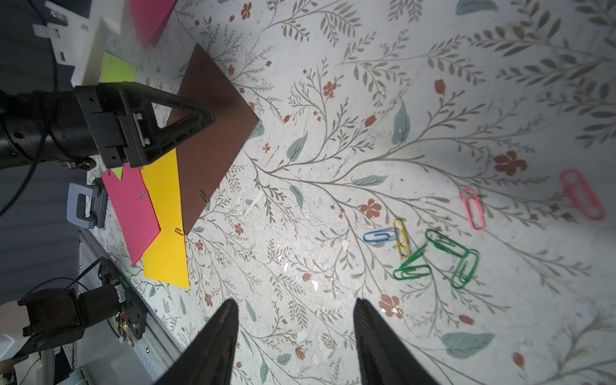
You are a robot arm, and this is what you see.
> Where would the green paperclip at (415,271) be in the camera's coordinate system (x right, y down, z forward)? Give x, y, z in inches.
(3.6, 2.3, 6.6)
